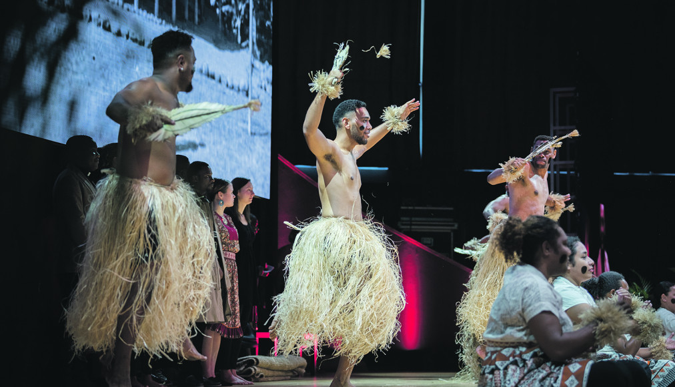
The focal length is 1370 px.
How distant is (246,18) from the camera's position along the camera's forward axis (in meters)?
9.77

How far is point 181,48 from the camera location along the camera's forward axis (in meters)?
5.77

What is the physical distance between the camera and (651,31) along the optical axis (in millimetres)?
12820

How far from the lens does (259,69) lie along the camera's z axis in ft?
33.2

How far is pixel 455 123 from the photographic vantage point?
13555 mm

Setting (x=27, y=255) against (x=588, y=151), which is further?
(x=588, y=151)

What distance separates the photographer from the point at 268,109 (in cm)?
1040

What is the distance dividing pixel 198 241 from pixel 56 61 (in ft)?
3.18

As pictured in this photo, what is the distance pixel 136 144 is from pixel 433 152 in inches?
330

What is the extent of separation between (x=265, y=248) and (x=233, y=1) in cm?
265

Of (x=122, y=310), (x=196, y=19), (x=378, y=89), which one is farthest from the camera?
(x=378, y=89)

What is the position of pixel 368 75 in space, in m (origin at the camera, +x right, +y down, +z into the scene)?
(0.30, -1.15, 13.28)

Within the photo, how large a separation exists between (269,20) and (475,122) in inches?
137

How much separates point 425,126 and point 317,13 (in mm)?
1569

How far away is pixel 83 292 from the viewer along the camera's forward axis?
518 centimetres

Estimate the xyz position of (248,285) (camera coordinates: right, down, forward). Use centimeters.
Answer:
(-59, 61, 912)

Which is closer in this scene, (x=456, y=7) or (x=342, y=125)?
(x=342, y=125)

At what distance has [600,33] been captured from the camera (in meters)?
12.8

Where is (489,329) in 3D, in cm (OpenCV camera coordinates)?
(49, 44, 441)

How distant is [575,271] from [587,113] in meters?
6.61

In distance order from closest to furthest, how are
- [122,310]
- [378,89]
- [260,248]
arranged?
[122,310] < [260,248] < [378,89]

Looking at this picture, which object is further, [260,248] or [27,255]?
[260,248]

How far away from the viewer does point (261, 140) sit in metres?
10.1
